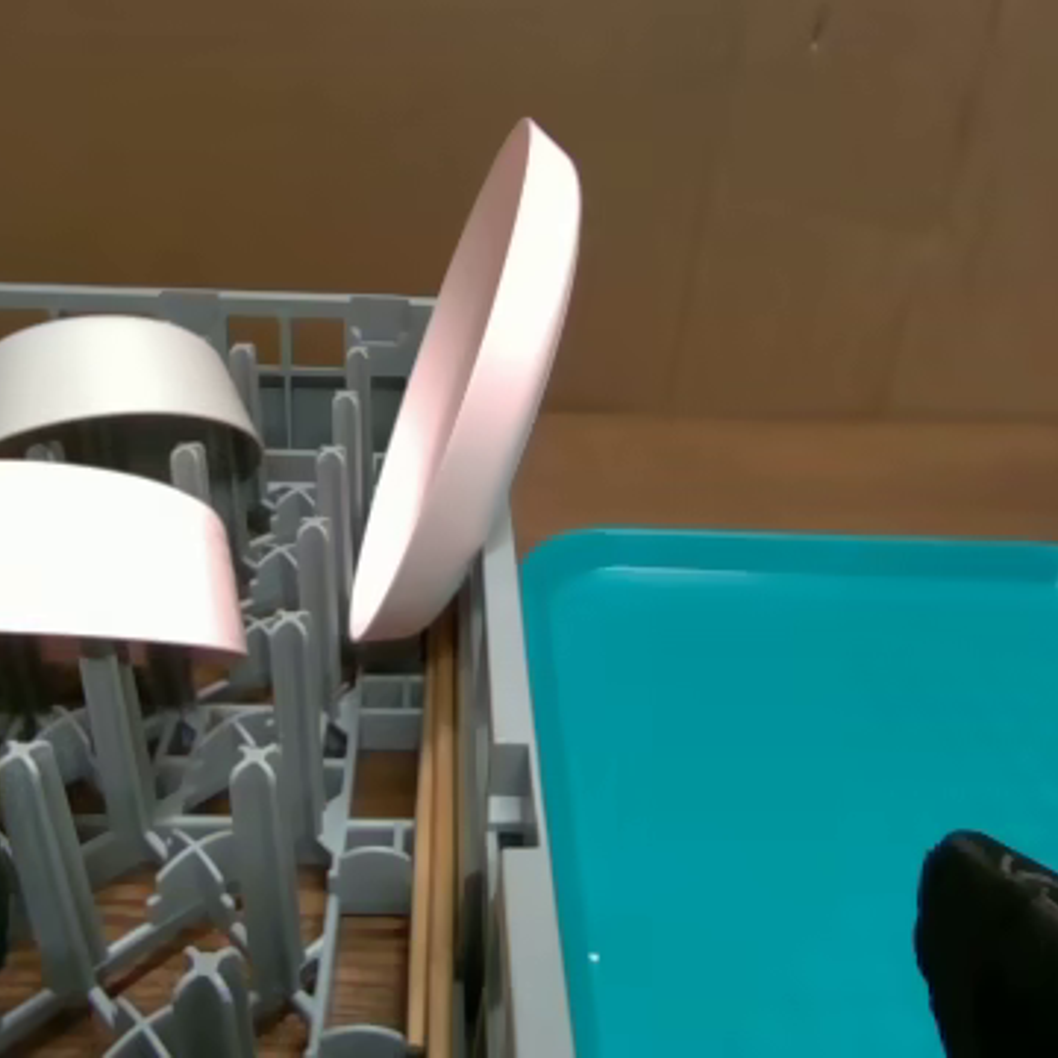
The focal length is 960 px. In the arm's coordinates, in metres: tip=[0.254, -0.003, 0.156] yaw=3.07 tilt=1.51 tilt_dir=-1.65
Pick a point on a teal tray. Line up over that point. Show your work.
Teal tray: at (827, 700)
Going straight down, the gripper lands: below the picture
Error right in the picture ~ 0.150 m
Error up in the picture ~ 0.226 m
Picture right, in the arm's axes = (cos(yaw), sin(yaw)) = (cos(3.07), sin(3.07)) = (-0.997, 0.072)
Picture up, in the arm's axes = (-sin(yaw), cos(yaw)) = (-0.072, -0.997)
Move = error right * picture right + error up * picture up = 0.150 * (-0.997, 0.072) + 0.226 * (-0.072, -0.997) = (-0.166, -0.215) m
Goal = tip + move = (0.254, -0.003) + (-0.166, -0.215) = (0.088, -0.218) m
Length of the move = sqrt((-0.166)**2 + (-0.215)**2) = 0.272 m
Already lined up (within 0.02 m)? 0.272 >= 0.02, so no
